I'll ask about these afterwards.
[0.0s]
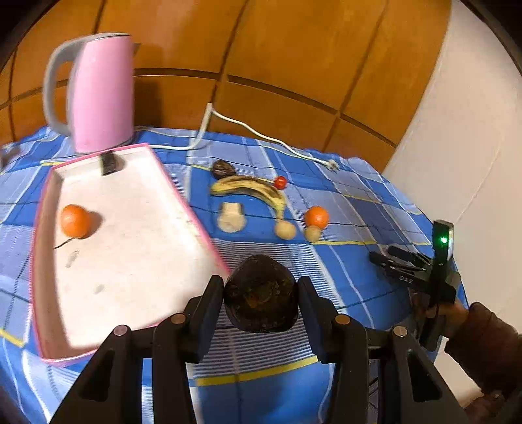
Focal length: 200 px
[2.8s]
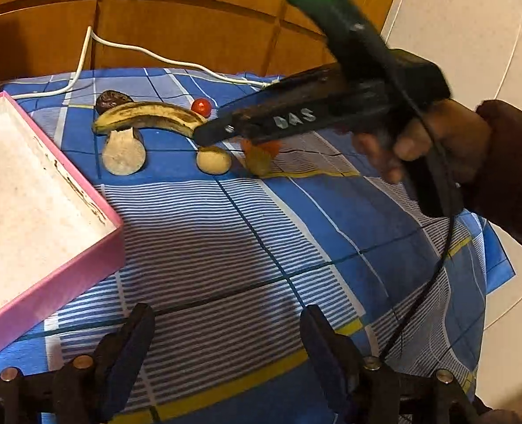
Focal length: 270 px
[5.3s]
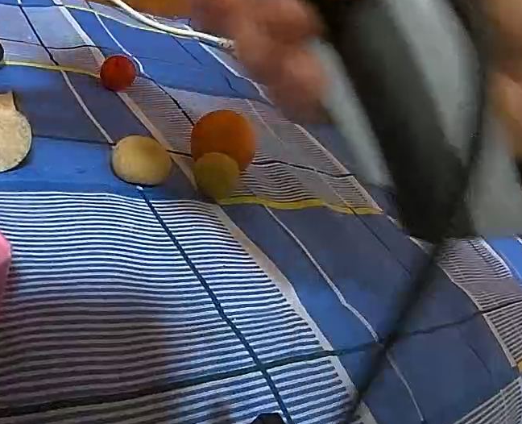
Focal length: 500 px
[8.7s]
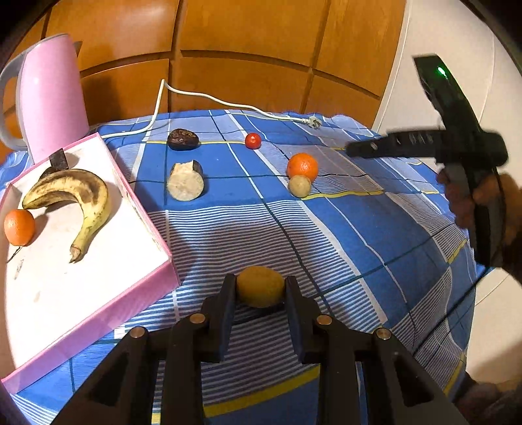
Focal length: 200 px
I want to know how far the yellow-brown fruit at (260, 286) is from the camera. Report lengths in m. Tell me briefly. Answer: The camera is 0.105 m from the yellow-brown fruit at (260, 286).
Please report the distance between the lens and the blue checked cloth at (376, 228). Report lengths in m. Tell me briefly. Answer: Roughly 0.197 m.
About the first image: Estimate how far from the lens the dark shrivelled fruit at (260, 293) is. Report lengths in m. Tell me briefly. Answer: Maybe 0.105 m.
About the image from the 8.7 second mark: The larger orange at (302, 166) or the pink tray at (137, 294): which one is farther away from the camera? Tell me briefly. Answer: The larger orange is farther.
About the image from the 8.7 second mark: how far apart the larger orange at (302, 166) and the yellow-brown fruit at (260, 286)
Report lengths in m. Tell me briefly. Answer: That's roughly 0.158 m.
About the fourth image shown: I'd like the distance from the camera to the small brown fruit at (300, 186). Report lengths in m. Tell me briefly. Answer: Approximately 0.203 m.
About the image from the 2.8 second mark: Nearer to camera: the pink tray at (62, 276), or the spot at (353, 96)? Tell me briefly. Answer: It looks like the pink tray at (62, 276) is nearer.
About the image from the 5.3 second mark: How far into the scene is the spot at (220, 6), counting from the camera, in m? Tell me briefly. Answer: Looks like 0.107 m.
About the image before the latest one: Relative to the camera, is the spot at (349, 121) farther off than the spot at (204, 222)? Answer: No.
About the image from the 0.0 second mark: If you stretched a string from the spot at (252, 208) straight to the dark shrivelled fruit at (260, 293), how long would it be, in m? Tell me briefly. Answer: I'd say 0.206 m.
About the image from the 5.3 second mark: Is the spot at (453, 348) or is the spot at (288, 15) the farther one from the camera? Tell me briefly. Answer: I'd go with the spot at (453, 348).
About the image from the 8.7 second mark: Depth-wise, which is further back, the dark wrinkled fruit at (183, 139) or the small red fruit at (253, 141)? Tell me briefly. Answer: The small red fruit, I'd say.
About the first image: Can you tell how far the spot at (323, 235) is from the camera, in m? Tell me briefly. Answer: The depth is 0.308 m.
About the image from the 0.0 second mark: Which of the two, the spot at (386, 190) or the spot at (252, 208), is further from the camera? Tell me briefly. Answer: It would be the spot at (386, 190).
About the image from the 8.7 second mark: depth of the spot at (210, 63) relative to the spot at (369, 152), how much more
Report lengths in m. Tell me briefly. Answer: Looks like 0.177 m.
